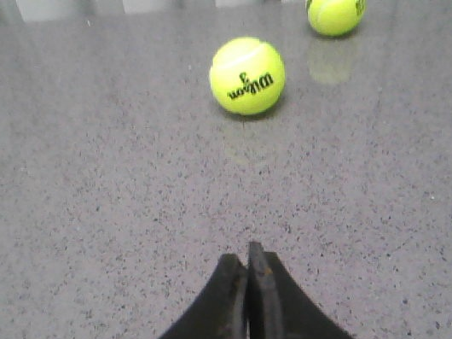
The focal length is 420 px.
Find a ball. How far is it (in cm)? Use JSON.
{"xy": [248, 70], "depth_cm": 36.3}
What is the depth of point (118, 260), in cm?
29.0
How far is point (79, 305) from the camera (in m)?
0.268
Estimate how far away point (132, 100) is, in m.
0.449
